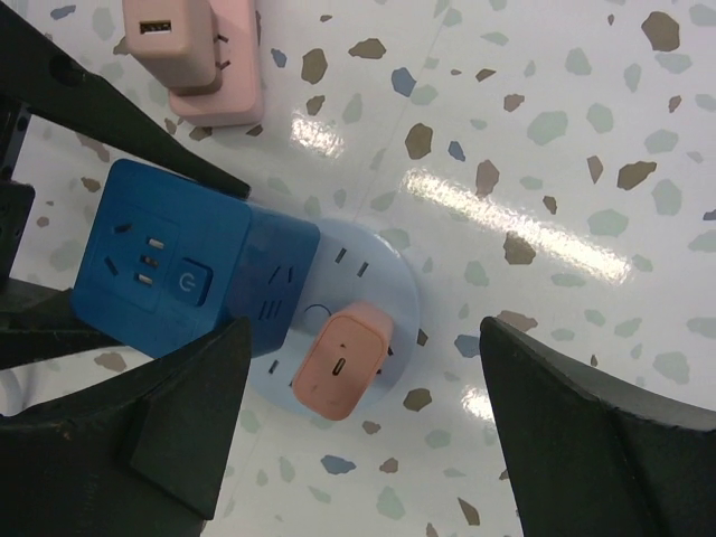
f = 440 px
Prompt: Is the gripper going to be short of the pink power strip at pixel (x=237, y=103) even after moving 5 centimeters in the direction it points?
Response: yes

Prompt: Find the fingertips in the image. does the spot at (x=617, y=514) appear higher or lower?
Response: lower

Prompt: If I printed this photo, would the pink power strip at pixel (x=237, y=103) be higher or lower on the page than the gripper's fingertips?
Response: higher

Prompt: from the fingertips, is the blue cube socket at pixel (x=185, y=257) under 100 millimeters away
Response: yes

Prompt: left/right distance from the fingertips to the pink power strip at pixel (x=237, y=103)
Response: left: 6.3 centimeters

